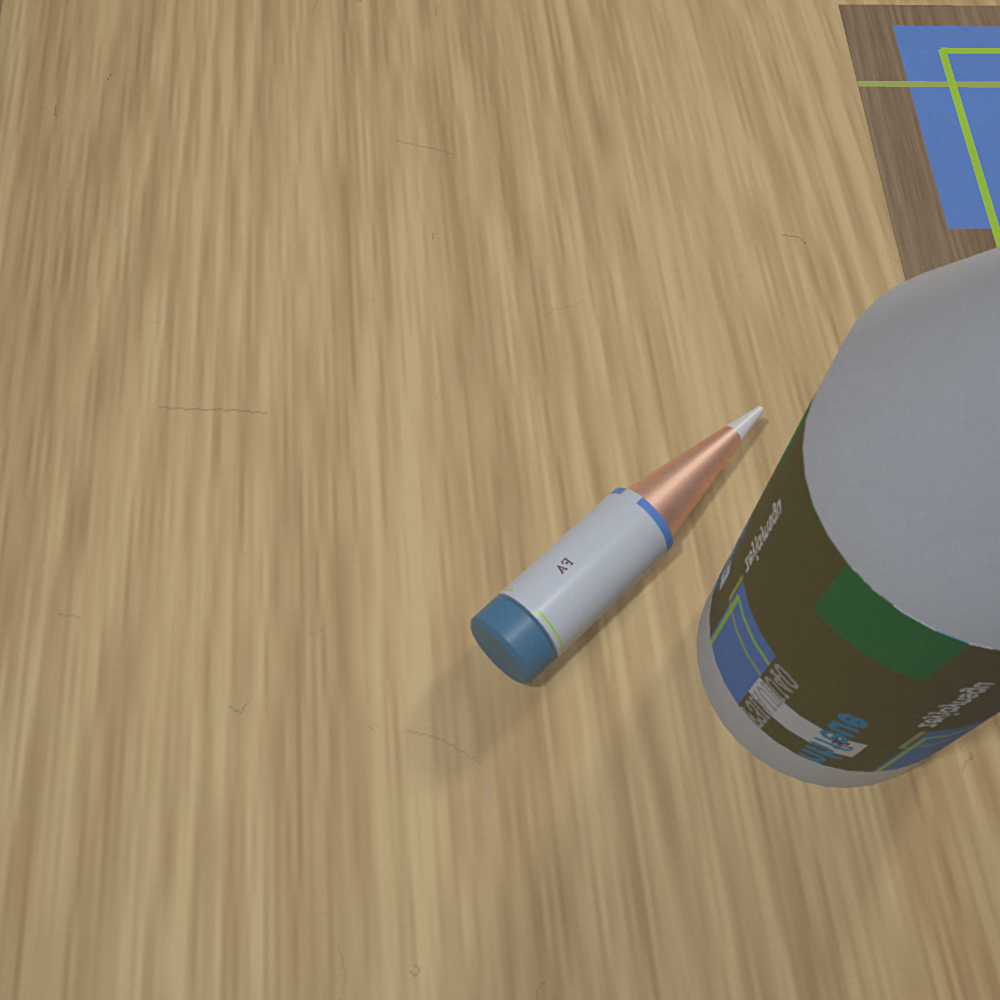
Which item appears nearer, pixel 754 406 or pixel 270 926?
pixel 270 926

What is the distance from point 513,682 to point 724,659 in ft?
0.15

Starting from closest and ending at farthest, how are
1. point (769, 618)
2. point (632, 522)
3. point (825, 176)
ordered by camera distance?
point (769, 618) → point (632, 522) → point (825, 176)

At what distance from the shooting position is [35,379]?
0.27 metres

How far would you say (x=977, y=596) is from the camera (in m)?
0.14

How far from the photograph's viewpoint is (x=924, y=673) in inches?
6.50

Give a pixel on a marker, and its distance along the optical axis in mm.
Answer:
(599, 559), 231 mm

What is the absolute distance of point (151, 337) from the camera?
10.91 inches

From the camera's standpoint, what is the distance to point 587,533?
23.5cm

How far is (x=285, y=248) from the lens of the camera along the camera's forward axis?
0.29 metres

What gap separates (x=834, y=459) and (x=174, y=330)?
0.612ft

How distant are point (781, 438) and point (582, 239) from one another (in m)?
0.08

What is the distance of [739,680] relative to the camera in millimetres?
215

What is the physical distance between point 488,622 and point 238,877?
0.236 feet

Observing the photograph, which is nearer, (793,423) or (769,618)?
(769,618)

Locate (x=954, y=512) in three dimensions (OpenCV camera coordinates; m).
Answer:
(0.058, 0.002, 0.138)

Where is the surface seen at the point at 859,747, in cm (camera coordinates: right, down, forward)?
(6.7, 4.6, 20.1)

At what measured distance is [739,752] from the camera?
0.760 feet
